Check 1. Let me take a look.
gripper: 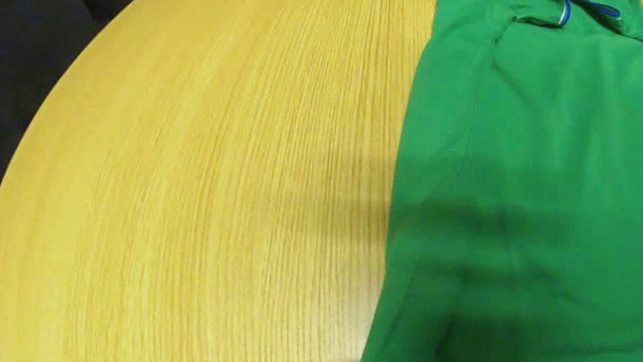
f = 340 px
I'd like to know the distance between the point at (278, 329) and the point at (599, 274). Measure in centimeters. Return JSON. {"result_cm": 17.0}
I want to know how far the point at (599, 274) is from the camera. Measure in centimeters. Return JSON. {"result_cm": 12.2}
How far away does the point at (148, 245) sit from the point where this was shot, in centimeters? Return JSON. {"result_cm": 19.0}
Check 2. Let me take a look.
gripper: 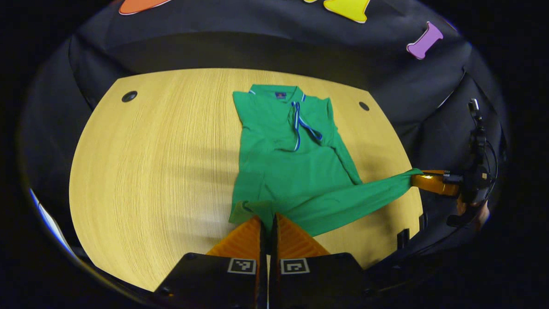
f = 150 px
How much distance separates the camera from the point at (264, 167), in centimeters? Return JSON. {"result_cm": 27.6}
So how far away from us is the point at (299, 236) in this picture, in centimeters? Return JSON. {"result_cm": 9.5}
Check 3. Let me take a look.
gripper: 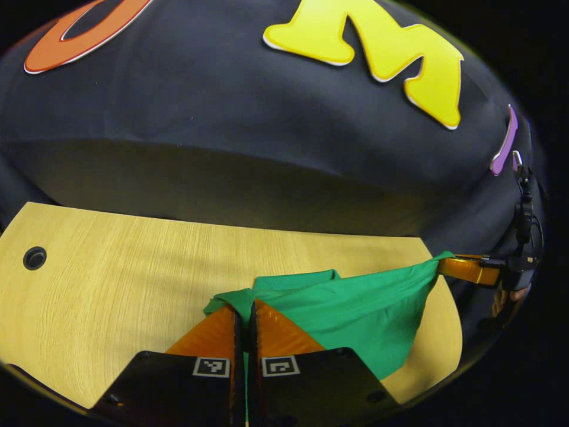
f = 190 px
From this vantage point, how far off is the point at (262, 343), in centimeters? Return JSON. {"result_cm": 6.8}
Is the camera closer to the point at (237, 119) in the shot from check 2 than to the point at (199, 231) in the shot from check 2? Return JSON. {"result": false}
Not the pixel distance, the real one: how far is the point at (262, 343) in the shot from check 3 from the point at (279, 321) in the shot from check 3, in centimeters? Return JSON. {"result_cm": 2.8}
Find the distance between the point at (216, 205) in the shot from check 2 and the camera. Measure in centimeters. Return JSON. {"result_cm": 22.9}
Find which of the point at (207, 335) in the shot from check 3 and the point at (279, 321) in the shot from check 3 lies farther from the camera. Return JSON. {"result": "point at (279, 321) in the shot from check 3"}
